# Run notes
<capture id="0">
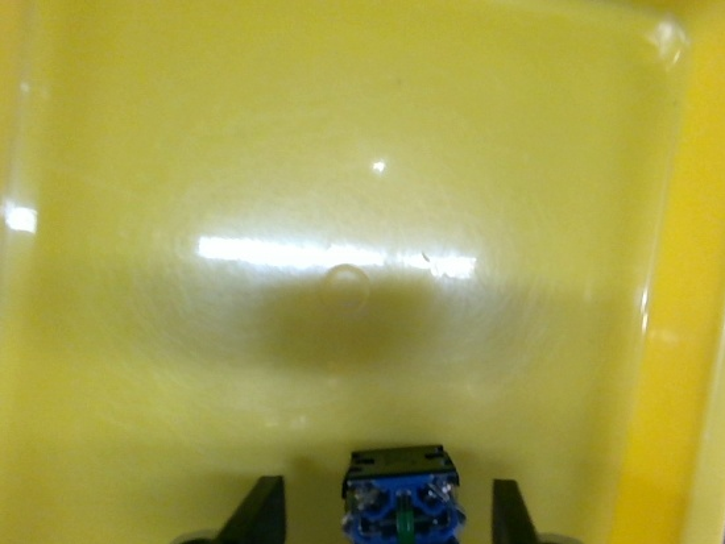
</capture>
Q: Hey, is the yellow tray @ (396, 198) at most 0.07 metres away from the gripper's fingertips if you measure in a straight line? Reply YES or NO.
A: NO.
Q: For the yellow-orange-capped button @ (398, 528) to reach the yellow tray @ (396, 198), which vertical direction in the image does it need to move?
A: Up.
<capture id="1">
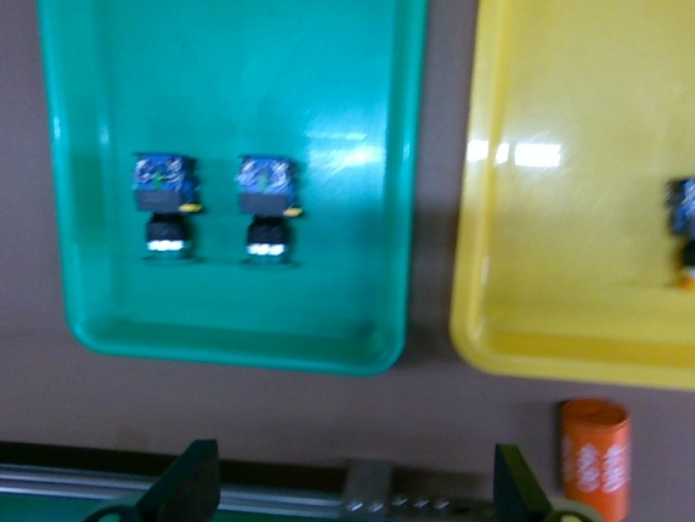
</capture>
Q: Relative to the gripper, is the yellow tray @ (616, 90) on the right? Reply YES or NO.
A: YES.
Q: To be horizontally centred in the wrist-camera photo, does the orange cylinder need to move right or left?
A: Left.
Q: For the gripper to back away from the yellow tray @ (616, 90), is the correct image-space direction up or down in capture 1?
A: Down.
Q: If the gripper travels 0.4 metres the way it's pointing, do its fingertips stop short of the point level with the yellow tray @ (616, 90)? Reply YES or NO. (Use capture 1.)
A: NO.
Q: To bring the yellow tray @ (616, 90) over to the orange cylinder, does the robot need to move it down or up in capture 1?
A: Down.
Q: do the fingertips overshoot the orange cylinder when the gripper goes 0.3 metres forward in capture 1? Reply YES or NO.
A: YES.
